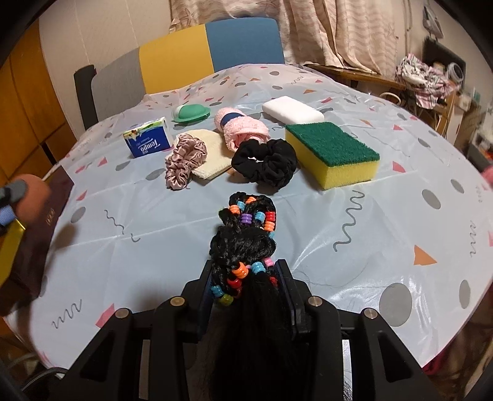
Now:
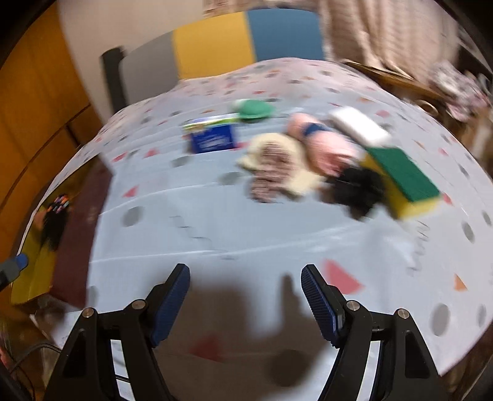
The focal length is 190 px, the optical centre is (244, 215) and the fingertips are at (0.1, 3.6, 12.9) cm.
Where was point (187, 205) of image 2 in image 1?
[116, 200]
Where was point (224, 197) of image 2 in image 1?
[145, 189]
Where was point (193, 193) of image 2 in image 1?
[122, 189]
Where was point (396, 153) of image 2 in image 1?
[321, 126]
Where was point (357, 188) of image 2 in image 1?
[261, 161]
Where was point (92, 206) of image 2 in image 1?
[51, 210]
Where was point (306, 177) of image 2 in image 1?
[216, 162]
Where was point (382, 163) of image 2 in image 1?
[298, 134]
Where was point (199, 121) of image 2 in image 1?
[135, 127]
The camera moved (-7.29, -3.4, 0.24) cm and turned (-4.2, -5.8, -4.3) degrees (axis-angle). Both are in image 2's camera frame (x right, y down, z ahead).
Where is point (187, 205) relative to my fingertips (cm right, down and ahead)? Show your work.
Same point in image 1: (116, 200)
Lens distortion: too large to triangulate
Depth by eye ~ 21.0 cm
Right of the camera ~ -6.5 cm
Down from the camera ~ -1.1 cm
From the fingertips = (right, down, depth) - fingertips = (-6.5, -1.1, 21.0) - (0.1, 3.6, 12.9) = (-6.6, -4.7, 8.1) cm
Between the fingers? no
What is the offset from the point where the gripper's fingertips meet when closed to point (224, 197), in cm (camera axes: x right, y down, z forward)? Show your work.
Same point in image 1: (145, 189)
Lens distortion: too large to triangulate
Depth by eye ~ 21.1 cm
Right of the camera = (x - centre x) * depth / focal length = (224 - 244) * 21.1 / 190 = -2.2 cm
Down from the camera = (y - centre y) * depth / focal length = (197 - 215) * 21.1 / 190 = -2.0 cm
From the fingertips = (right, down, depth) - fingertips = (-2.2, -2.0, 21.1) - (0.1, 3.6, 12.9) = (-2.3, -5.6, 8.2) cm
Between the fingers? no
